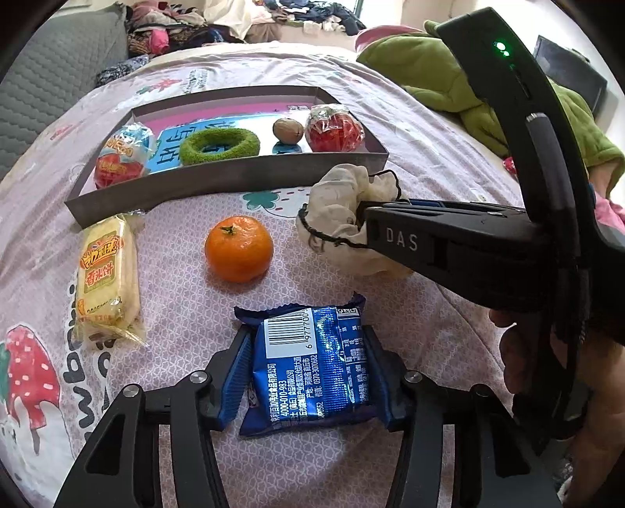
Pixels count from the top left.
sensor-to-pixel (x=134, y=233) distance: 0.140 metres.
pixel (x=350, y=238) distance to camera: 0.108 metres.
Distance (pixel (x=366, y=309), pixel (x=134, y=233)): 0.167 metres.
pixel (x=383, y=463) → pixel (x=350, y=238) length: 0.116 metres.
